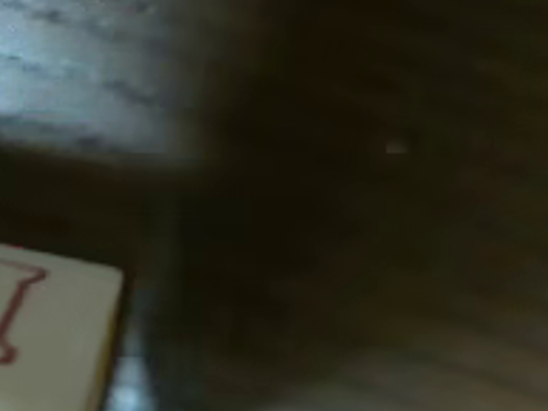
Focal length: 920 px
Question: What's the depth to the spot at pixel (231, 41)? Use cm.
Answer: about 8.9 centimeters

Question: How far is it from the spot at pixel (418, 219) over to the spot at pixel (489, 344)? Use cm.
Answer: about 1.6 centimeters

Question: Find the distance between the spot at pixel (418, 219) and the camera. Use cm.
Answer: about 9.6 centimeters

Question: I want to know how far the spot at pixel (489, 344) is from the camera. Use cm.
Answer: about 10.1 centimeters

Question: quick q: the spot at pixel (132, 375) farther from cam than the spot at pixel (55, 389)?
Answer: yes

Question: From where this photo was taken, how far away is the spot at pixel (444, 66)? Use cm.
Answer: about 9.1 centimeters

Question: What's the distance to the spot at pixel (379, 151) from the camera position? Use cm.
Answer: about 9.3 centimeters

